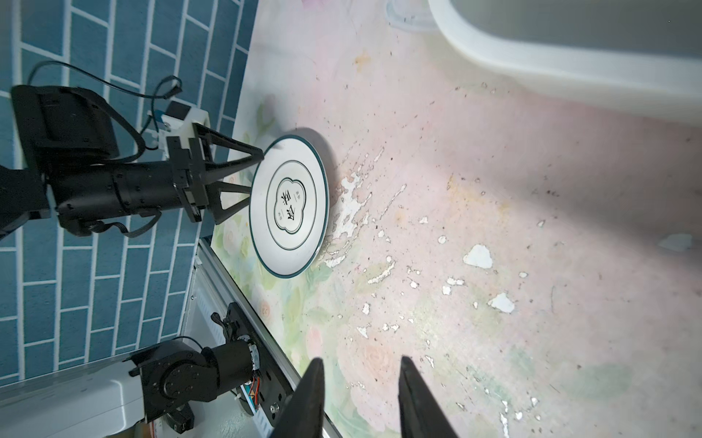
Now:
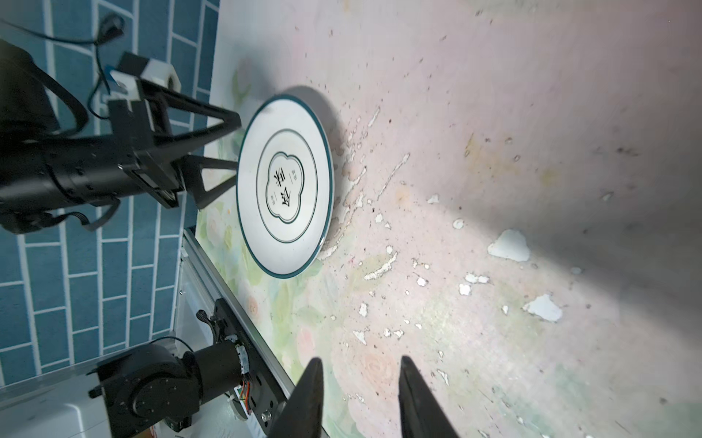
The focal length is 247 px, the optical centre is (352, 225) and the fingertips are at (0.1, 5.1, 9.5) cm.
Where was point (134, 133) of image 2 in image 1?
[190, 160]
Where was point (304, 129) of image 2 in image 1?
[307, 161]
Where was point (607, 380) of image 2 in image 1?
[544, 355]
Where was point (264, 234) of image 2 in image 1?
[271, 243]
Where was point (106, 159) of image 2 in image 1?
[159, 180]
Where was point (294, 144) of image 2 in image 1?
[299, 172]
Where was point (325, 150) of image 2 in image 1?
[323, 178]
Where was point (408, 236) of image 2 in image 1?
[404, 248]
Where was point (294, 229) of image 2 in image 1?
[296, 238]
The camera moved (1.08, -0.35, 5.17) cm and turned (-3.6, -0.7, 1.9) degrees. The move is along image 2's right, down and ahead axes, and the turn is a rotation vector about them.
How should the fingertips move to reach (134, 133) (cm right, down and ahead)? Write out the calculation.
Match in image 1: (190, 160)
Lens distortion: small
With the camera's turn undone = (190, 160) rotated by (3.6, 0.7, -1.9) degrees = (189, 149)
Disparity in x = 189 - 134 = 55 px
Pixels from centre = 189 - 352 = -163 px
Depth = (focal length · move right - pixels from centre · move ahead) / disparity = (247 · 1.08 - (-163) · 5.17) / 55 = (266.76 - (-842.71)) / 55 = 1109.47 / 55 = 20.2 cm
Right of the camera ≈ -18.0 cm
Down from the camera ≈ -7.1 cm
Offset = (right, down, depth) - fingertips = (-18.0, -7.1, 20.2) - (0.1, 5.1, 9.5) = (-18.1, -12.2, 10.7) cm
Would closing now pinch that exact spot? no
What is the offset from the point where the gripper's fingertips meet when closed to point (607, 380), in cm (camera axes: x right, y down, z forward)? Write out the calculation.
Match in image 1: (544, 355)
Lens distortion: small
With the camera's turn undone = (544, 355) rotated by (3.6, 0.7, -1.9) degrees = (547, 331)
Disparity in x = 547 - 607 = -60 px
Pixels from centre = 547 - 352 = 195 px
Depth = (focal length · move right - pixels from centre · move ahead) / disparity = (247 · 1.08 - 195 · 5.17) / (-60) = (266.76 - 1008.15) / (-60) = -741.39 / (-60) = 12.4 cm
Right of the camera ≈ 12.8 cm
Down from the camera ≈ 7.3 cm
Offset = (right, down, depth) - fingertips = (12.8, 7.3, 12.4) - (0.1, 5.1, 9.5) = (12.7, 2.2, 2.9) cm
Would closing now pinch that exact spot? no
